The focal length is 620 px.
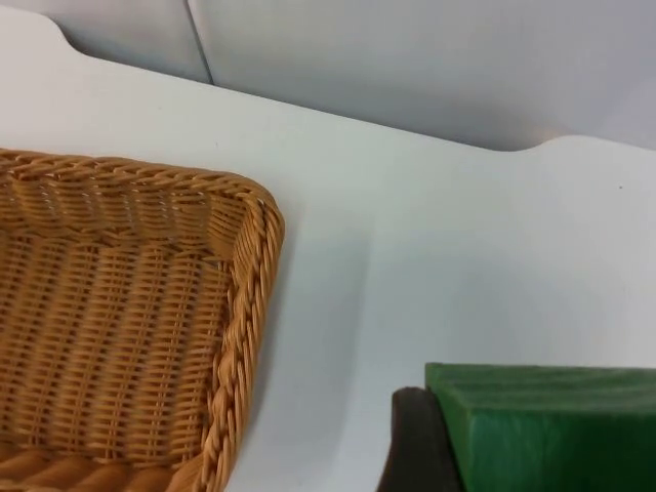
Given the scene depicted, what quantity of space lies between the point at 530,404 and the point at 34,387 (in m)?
0.360

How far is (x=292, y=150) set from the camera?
451 millimetres

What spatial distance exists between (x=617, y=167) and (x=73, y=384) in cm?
38.3

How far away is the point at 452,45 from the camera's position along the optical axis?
1.339 feet

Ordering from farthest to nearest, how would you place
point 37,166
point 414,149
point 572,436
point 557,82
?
1. point 414,149
2. point 557,82
3. point 37,166
4. point 572,436

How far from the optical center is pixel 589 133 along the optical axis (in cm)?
44.3

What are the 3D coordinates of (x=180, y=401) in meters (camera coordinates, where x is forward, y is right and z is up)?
(0.372, -0.086, -0.082)

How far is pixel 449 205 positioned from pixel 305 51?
6.04 inches

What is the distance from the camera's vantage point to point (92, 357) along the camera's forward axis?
0.385 m

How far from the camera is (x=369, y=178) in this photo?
439 millimetres

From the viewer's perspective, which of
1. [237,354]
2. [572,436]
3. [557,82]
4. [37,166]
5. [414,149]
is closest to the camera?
[572,436]

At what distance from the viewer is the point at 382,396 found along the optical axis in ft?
1.241

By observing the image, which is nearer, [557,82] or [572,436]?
[572,436]

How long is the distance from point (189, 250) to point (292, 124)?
0.414 ft

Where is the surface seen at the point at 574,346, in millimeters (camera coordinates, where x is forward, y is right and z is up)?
(385, 151, -51)

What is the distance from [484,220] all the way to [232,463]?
9.01 inches

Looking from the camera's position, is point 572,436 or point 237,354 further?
point 237,354

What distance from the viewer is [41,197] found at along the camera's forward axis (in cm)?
39.5

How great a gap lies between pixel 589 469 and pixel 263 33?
0.425 meters

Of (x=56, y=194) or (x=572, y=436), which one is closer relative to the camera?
(x=572, y=436)

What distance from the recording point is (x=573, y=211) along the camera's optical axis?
0.421 metres

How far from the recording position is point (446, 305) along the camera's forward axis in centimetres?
39.9

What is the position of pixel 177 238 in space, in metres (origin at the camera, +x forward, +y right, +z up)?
(0.402, -0.096, 0.016)
